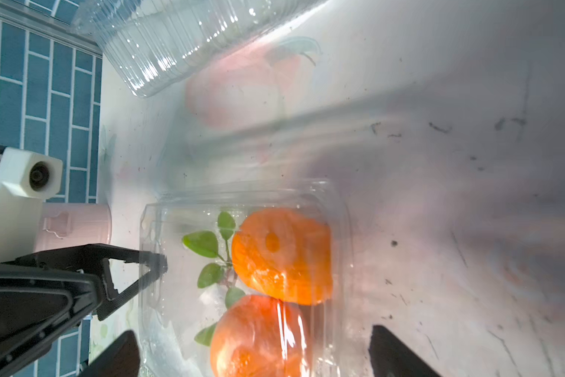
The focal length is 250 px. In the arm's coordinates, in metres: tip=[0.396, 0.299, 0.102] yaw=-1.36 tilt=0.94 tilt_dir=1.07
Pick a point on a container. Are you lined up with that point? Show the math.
Container: at (240, 335)
Where the gripper would land, going straight down: (351, 293)
Error right in the image ≈ -0.043 m
Error up in the image ≈ -0.021 m
Image right, in the arm's axes = (cos(yaw), sin(yaw)) = (cos(-1.36), sin(-1.36)) = (0.209, -0.978)
Image up, in the arm's axes = (-sin(yaw), cos(yaw)) = (0.978, 0.209)
Move = error right × image right + error up × image up = -0.043 × (0.209, -0.978) + (-0.021) × (0.978, 0.209) = (-0.030, 0.038) m
Goal = tip + move = (0.396, 0.299) + (-0.030, 0.038) = (0.366, 0.337) m
Length of the move = √((-0.030)² + 0.038²) = 0.048 m
Lined up (within 0.02 m)? 0.048 ≥ 0.02, so no
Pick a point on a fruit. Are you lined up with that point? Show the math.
Fruit: at (280, 242)
Where the gripper would land, going straight down: (351, 293)
Error right in the image ≈ -0.021 m
Error up in the image ≈ 0.030 m
Image right, in the arm's axes = (cos(yaw), sin(yaw)) = (cos(-1.36), sin(-1.36)) = (0.209, -0.978)
Image up, in the arm's axes = (-sin(yaw), cos(yaw)) = (0.978, 0.209)
Move = error right × image right + error up × image up = -0.021 × (0.209, -0.978) + 0.030 × (0.978, 0.209) = (0.025, 0.027) m
Goal = tip + move = (0.396, 0.299) + (0.025, 0.027) = (0.421, 0.326) m
Length of the move = √(0.025² + 0.027²) = 0.037 m
Lined up (within 0.02 m)? 0.037 ≥ 0.02, so no
